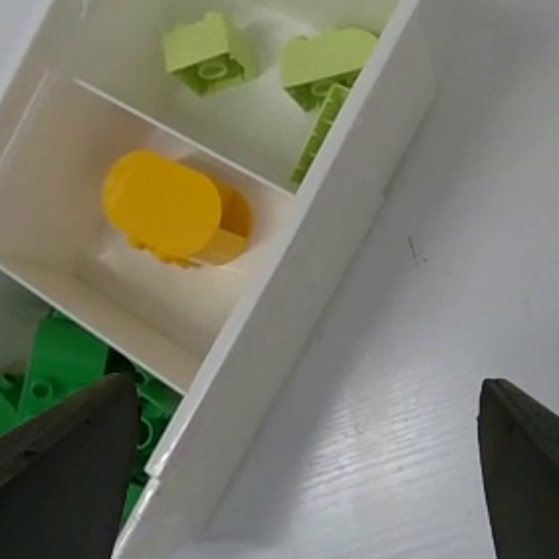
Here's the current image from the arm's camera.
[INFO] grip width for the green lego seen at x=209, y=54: 3.9 cm.
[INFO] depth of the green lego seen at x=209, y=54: 34.4 cm.
